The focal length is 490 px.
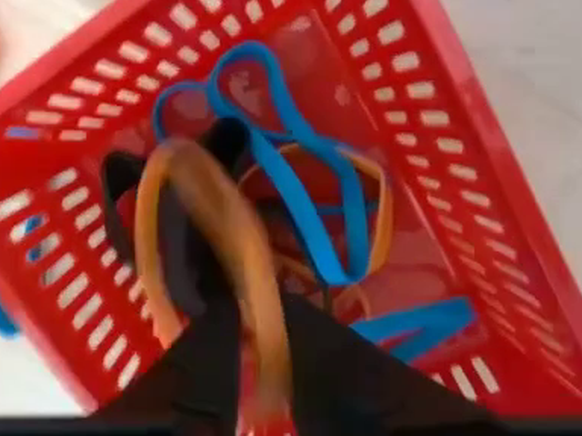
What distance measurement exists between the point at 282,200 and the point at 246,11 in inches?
2.11

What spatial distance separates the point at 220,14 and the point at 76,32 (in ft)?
0.125

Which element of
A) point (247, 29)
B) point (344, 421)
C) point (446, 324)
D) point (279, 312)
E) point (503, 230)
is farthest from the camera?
point (446, 324)

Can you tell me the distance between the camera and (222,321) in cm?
8.7

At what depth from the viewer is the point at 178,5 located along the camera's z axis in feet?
0.353

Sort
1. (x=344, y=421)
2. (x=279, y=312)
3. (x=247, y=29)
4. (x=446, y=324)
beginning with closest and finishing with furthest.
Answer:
(x=344, y=421) → (x=279, y=312) → (x=247, y=29) → (x=446, y=324)

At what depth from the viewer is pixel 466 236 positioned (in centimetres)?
14.5

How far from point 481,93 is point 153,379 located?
78 millimetres

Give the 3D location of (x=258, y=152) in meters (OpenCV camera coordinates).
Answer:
(-0.009, -0.018, 0.137)

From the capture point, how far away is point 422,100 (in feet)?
0.385

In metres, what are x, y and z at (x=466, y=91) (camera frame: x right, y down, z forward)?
(0.032, -0.024, 0.098)

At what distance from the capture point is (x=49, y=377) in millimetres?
180

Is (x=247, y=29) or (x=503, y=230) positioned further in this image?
(x=247, y=29)

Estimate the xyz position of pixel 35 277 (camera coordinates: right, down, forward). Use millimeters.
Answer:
(-66, 15, 118)

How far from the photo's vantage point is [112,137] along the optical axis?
0.152 metres

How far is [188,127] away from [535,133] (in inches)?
4.03

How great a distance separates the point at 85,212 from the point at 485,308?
0.130m

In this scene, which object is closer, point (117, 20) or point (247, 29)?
point (117, 20)

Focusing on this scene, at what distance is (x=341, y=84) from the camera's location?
0.149 metres

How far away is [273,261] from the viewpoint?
0.507 feet

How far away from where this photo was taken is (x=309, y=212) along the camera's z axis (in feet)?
0.442

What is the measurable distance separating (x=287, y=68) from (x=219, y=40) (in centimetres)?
2.2

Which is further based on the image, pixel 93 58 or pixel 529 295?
pixel 529 295
